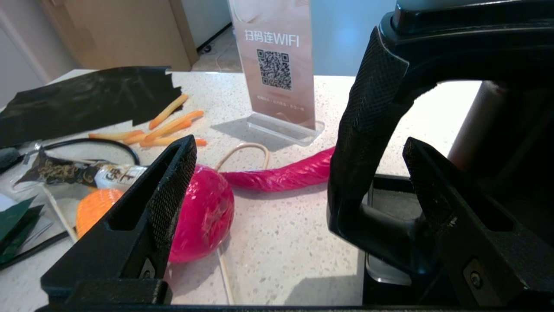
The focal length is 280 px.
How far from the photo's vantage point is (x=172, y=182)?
10.1 centimetres

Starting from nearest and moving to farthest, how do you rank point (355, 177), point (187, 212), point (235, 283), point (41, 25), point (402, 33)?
point (402, 33)
point (355, 177)
point (187, 212)
point (235, 283)
point (41, 25)

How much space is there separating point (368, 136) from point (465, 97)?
35.7 centimetres

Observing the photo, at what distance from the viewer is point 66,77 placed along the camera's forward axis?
1.976ft

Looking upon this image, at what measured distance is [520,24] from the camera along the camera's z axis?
0.08 metres

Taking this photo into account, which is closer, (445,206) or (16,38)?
(445,206)

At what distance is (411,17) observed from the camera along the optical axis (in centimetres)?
8.2

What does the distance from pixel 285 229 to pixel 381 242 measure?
112 mm

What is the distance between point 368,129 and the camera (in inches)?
4.13

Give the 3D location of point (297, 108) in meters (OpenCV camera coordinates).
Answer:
(0.023, -0.062, 0.336)

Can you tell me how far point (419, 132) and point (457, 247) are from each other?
27.4 centimetres

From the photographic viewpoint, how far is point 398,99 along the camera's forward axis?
9.4cm

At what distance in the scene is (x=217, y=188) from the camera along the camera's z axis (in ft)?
0.69

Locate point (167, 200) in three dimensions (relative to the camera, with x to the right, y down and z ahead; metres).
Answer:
(-0.038, 0.014, 0.096)

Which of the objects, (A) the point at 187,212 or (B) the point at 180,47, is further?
(B) the point at 180,47

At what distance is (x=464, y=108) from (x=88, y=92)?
2.052 feet

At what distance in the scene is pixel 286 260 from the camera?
22.9cm

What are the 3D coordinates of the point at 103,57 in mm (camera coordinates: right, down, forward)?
(-1197, -701, 1895)

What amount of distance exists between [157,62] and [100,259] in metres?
2.62

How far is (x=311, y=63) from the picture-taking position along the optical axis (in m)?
0.29

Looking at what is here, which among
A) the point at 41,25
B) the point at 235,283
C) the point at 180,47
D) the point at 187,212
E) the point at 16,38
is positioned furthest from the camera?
the point at 180,47

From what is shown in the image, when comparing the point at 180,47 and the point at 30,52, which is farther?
the point at 180,47

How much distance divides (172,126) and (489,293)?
0.39 metres
